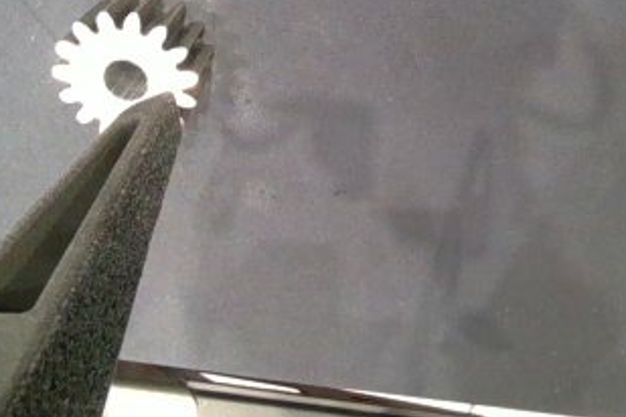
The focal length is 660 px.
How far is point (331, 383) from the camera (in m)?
0.349
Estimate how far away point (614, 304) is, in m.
0.328
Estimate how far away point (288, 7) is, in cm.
25.3
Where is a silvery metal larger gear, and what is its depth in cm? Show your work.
Pixel: (134, 53)
Edge pixels: (55, 77), (200, 40)
Span in the image = sqrt((200 - 55)**2 + (77 - 40)**2) = 150 px
Real span ~ 5.2 cm
Distance = focal length * real span / span in the image = 660 * 5.2 / 150 = 22.9 cm
